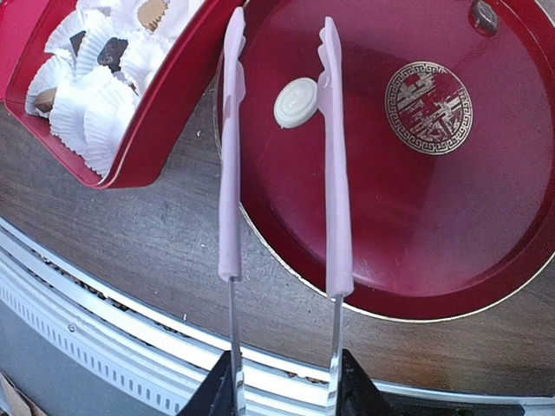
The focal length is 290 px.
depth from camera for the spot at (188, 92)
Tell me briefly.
Approximately 19.3 cm.

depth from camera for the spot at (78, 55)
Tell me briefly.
Approximately 19.5 cm.

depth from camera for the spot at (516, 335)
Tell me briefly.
Approximately 19.0 cm.

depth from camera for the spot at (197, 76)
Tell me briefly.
Approximately 19.0 cm.

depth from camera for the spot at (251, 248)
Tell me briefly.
Approximately 21.7 cm.

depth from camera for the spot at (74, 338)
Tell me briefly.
Approximately 25.4 cm.

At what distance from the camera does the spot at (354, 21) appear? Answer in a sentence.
It's 18.8 cm away.

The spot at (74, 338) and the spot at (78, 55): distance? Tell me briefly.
Around 29.7 cm.

